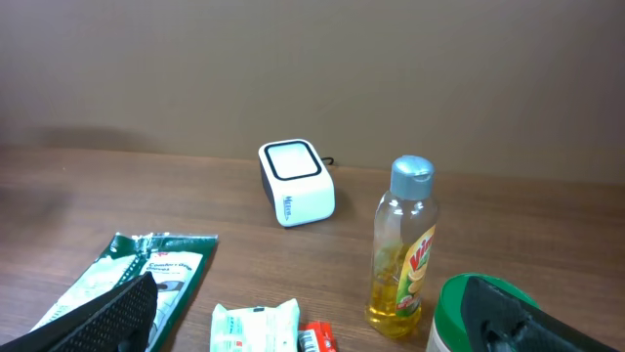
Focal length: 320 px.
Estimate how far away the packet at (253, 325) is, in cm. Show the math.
Actual size ≈ 7.4 cm
Edge pixels: (212, 325), (297, 325)
Apparent size = 297 - 212 = 85 px
Depth = focal length · actual size / apparent size = 320 · 7.4 / 85 = 27.9 cm
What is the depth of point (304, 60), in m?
0.564
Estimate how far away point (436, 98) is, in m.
0.546
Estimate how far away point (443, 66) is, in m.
0.521
